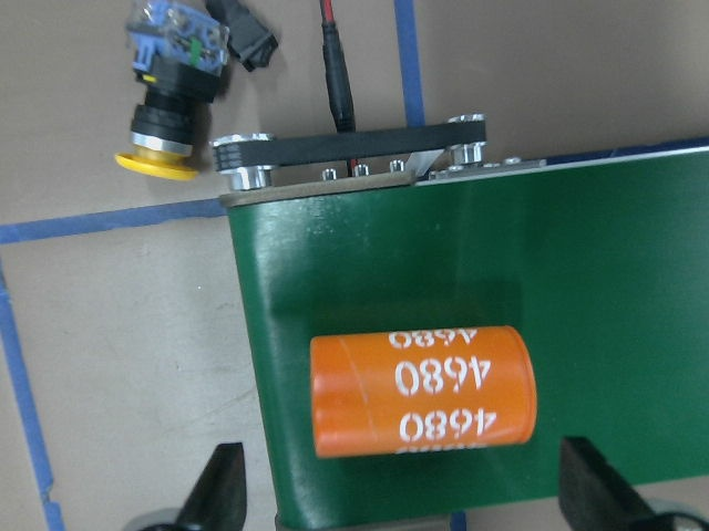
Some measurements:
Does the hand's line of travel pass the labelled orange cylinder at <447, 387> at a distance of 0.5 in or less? no
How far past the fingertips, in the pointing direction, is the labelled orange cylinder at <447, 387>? 21 mm more.
